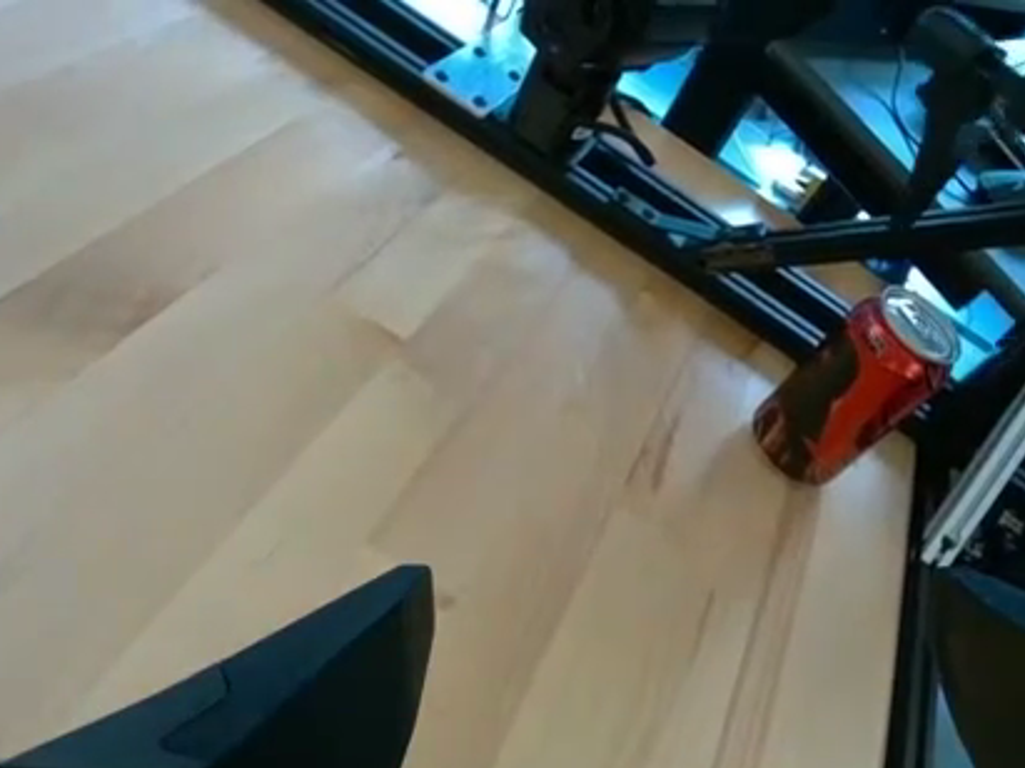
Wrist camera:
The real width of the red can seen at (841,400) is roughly 62 millimeters.
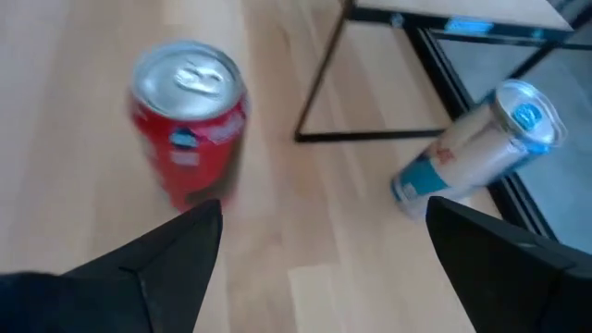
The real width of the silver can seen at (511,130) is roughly 49 millimeters.
